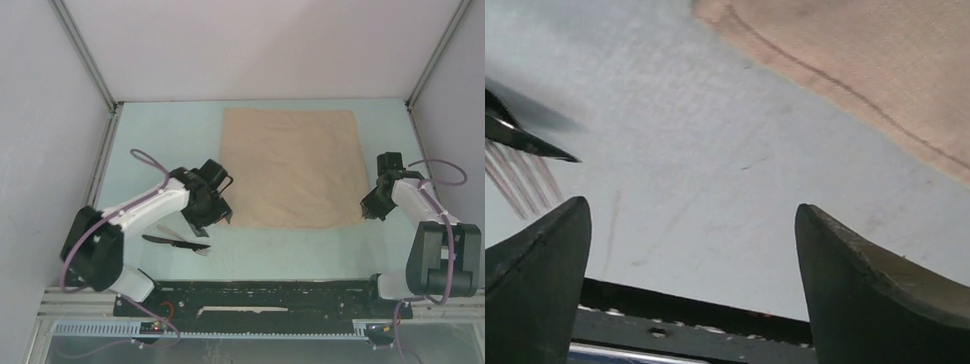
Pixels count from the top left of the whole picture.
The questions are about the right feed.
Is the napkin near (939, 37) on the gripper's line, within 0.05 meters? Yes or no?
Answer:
No
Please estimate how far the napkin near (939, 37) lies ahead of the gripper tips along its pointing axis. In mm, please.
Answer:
Around 75 millimeters to go.
